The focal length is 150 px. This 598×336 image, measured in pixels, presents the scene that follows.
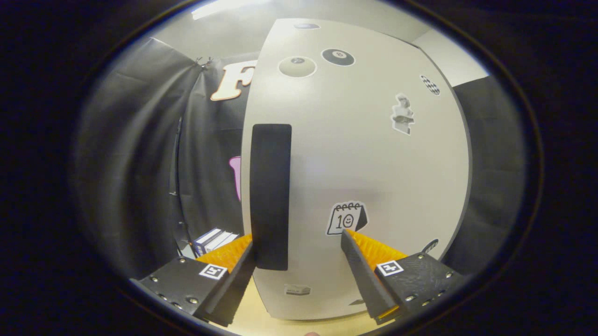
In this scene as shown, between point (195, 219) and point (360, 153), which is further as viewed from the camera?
point (195, 219)

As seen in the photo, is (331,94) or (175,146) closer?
(331,94)

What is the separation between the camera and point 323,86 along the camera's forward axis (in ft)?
0.44

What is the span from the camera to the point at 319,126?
0.14 m

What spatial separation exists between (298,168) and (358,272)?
11.3cm

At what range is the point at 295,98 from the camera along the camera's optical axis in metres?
0.13

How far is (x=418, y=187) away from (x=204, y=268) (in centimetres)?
22.3

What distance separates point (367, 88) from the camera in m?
0.14

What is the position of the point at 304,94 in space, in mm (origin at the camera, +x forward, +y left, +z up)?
(133, -2, 92)

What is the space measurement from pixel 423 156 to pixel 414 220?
9.4 cm

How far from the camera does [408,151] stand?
143 mm

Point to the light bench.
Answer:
(261, 322)

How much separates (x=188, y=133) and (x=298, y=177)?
787mm

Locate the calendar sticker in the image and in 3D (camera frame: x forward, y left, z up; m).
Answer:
(345, 218), at (0.145, -0.043, -0.051)

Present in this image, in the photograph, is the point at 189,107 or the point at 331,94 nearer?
the point at 331,94

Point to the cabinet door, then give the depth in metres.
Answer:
[364, 177], 0.143 metres

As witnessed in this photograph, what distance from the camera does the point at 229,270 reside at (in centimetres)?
7.0

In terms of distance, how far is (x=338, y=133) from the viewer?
0.14m

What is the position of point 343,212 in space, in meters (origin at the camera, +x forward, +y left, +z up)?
(0.144, -0.040, -0.043)

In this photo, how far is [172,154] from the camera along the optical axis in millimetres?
582
